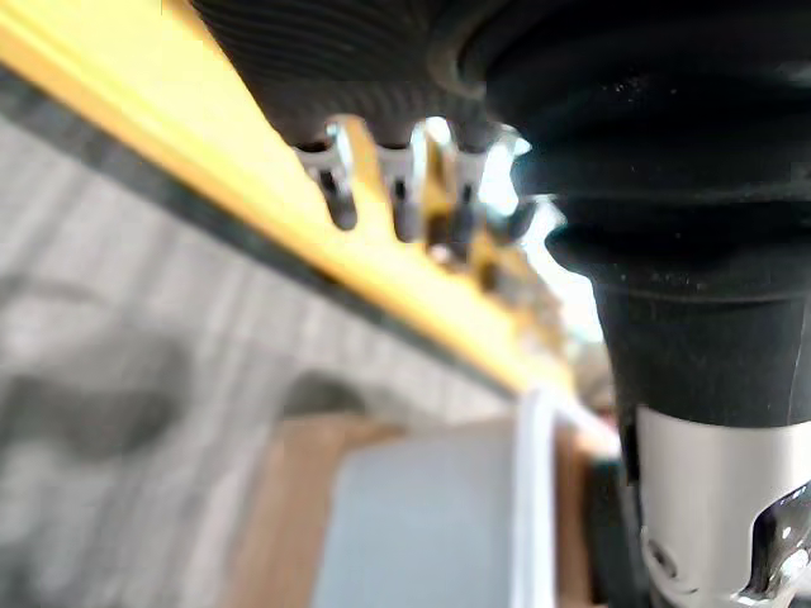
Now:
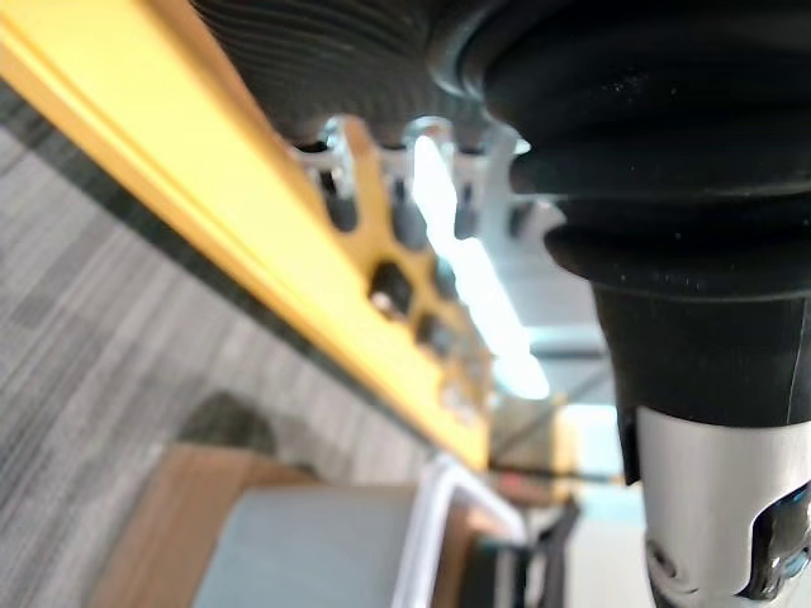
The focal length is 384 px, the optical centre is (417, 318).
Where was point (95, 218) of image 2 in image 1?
[164, 223]
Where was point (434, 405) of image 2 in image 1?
[511, 355]
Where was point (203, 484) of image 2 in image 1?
[310, 453]
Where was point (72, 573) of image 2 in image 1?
[213, 547]
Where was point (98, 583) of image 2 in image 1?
[237, 554]
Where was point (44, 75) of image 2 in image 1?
[83, 76]
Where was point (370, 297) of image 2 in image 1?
[429, 250]
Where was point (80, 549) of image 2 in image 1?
[215, 524]
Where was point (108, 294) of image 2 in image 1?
[190, 292]
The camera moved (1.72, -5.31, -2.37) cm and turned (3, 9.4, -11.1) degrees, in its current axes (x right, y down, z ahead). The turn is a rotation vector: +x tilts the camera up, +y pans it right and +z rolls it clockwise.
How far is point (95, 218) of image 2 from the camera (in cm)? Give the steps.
Match in image 1: (164, 223)
Lens distortion: small
Corrected for the turn = (164, 223) rotated by (-3, -9.4, 11.1) degrees = (93, 175)
Shift in y = 175 - 218 = -43 px
Pixels from centre = 175 - 318 = -143 px
Depth = (focal length * move down - pixels from centre * move ahead) / shift = (384 * (-5.31) - (-143) * (-2.37)) / (-43) = (-2039.04 - 338.91) / (-43) = -2377.95 / (-43) = 55.3 cm
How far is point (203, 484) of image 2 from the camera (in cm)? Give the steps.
Match in image 1: (310, 453)
Lens distortion: small
Corrected for the turn = (310, 453) rotated by (-3, -9.4, 11.1) degrees = (207, 454)
Shift in y = 454 - 484 = -30 px
Pixels from centre = 454 - 318 = 136 px
Depth = (focal length * move down - pixels from centre * move ahead) / shift = (384 * (-5.31) - 136 * (-2.37)) / (-30) = (-2039.04 - (-322.32)) / (-30) = -1716.72 / (-30) = 57.2 cm
